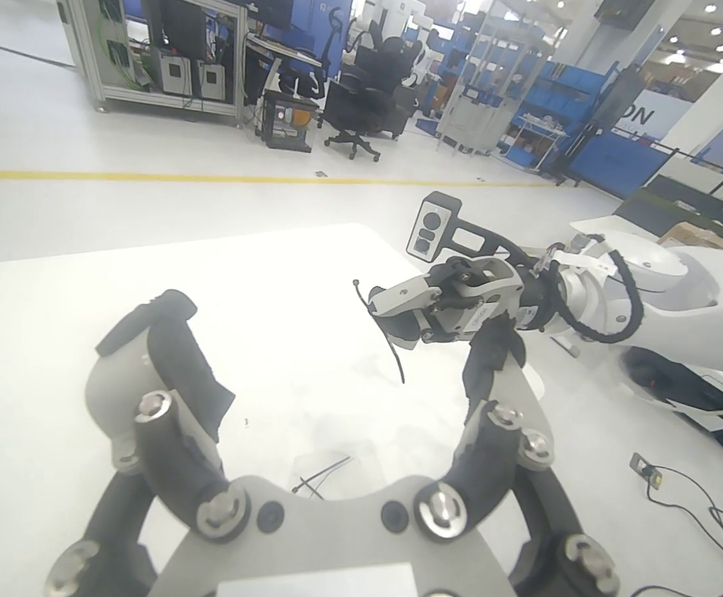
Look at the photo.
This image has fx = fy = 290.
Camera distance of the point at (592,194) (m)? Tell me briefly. Maybe 5.61m.
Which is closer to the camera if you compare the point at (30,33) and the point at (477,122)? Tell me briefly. Looks like the point at (30,33).
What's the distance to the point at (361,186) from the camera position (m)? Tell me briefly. Looks like 2.84m.
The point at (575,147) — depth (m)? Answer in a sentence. The depth is 5.38m.
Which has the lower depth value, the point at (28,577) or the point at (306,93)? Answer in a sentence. That's the point at (28,577).
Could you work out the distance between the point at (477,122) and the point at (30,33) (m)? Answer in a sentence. My estimate is 5.57m.
